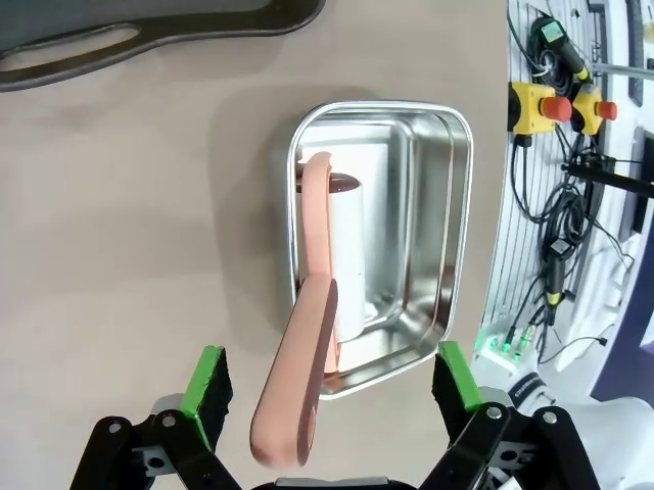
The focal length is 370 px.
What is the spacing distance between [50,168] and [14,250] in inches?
2.15

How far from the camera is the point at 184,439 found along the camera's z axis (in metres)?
0.085

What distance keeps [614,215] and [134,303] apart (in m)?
1.056

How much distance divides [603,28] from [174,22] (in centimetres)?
92.5

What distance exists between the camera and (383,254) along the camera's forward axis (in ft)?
0.956

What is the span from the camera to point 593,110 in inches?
21.79

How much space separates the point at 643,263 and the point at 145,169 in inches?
39.78

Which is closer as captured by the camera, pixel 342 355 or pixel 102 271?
pixel 102 271

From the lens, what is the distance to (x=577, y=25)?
54.6cm

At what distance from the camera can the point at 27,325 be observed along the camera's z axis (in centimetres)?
17.9

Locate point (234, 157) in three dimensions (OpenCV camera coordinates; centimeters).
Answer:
(-5.5, -5.6, 21.4)

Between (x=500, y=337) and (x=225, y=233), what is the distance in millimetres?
624

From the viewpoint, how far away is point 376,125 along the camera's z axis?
24.7 cm

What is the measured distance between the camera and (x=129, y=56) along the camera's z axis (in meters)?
0.139

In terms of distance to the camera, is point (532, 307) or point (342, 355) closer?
point (342, 355)

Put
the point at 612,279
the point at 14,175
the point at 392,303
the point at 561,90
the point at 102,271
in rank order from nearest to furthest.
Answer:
the point at 14,175 < the point at 102,271 < the point at 392,303 < the point at 561,90 < the point at 612,279

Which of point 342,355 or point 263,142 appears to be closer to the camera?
point 263,142

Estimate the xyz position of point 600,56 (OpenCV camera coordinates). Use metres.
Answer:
(0.633, -0.449, 0.602)

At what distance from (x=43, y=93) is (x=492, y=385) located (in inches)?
28.36

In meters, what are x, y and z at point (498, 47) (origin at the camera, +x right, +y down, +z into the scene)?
(0.158, -0.187, 0.280)

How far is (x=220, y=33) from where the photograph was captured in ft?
0.522

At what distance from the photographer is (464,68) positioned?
271mm

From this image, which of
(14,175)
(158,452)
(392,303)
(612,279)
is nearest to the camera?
(158,452)
